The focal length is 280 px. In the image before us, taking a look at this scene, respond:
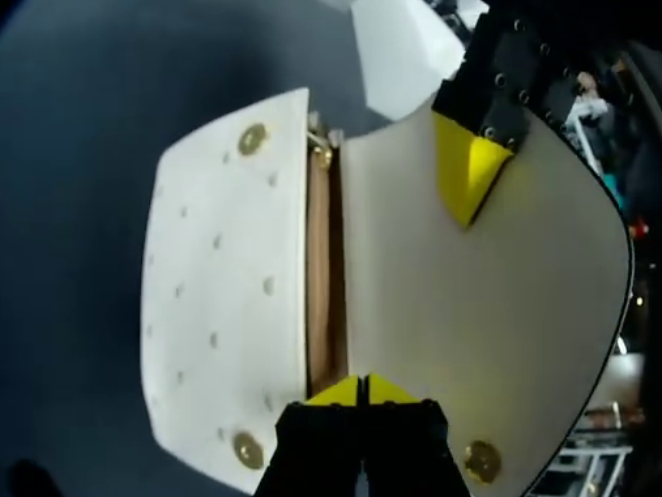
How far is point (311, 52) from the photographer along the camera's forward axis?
14.56 inches

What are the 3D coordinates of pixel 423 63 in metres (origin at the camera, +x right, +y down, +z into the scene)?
(0.166, -0.367, 0.432)

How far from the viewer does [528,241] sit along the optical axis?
75mm

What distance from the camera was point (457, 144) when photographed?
0.08m

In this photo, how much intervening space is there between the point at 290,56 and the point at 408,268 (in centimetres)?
38.1

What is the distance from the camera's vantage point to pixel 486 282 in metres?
0.09

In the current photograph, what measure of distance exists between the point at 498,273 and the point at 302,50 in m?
0.44

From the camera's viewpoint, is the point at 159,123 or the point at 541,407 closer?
the point at 541,407

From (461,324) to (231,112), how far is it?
0.30 m

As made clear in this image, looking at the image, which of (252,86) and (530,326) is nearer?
(530,326)

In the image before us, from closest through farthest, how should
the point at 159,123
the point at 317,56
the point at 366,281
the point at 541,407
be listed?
the point at 541,407 < the point at 366,281 < the point at 159,123 < the point at 317,56

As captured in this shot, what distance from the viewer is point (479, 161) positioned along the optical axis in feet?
0.27

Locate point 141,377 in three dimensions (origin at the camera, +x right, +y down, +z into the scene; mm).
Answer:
(-158, 99, 170)

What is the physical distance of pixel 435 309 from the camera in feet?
0.36

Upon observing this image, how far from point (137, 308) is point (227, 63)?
0.948 ft

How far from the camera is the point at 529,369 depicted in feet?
0.21

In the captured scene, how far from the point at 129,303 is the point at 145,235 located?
5.7cm

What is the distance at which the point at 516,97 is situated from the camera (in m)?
0.07

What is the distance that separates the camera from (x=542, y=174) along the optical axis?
68 mm

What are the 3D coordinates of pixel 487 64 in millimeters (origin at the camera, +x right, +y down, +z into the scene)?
(47, -60, 63)

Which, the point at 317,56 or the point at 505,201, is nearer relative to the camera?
the point at 505,201

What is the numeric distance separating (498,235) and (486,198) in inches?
0.62

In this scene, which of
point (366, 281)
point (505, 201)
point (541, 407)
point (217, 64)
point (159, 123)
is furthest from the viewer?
point (217, 64)
